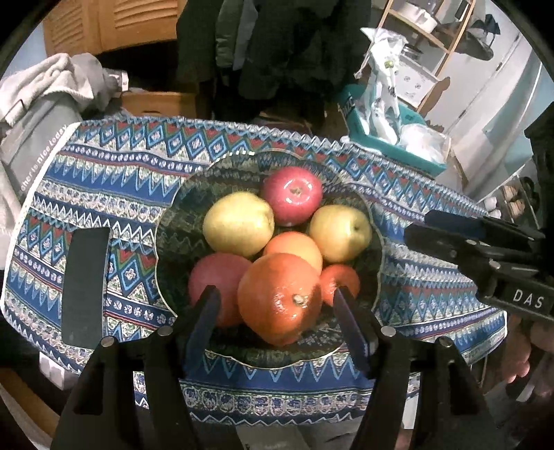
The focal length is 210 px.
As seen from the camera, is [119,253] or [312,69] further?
[312,69]

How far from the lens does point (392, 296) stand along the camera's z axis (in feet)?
0.804

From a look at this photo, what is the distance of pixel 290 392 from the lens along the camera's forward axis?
0.590 ft

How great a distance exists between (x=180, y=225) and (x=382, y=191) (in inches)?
12.27

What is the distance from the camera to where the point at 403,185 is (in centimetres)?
34.4

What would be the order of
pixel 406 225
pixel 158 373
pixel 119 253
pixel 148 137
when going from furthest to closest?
1. pixel 406 225
2. pixel 148 137
3. pixel 119 253
4. pixel 158 373

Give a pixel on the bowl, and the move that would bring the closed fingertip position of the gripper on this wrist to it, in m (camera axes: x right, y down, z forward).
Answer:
(172, 242), offset (-0.114, -0.025, 0.087)

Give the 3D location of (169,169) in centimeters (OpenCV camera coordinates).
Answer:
(-15.4, -9.3, 27.3)

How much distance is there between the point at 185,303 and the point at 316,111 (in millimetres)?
746

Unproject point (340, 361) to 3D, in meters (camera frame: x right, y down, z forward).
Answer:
(0.075, 0.149, 0.206)

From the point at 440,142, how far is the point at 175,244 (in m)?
0.700

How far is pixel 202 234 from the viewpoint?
0.827 ft

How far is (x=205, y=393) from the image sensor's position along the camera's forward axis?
0.160 metres

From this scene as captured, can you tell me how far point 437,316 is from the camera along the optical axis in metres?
0.267

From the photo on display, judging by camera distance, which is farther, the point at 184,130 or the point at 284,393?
the point at 184,130

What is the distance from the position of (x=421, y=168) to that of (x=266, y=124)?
552mm

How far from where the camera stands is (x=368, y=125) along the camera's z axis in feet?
1.647

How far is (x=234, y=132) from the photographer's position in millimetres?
306
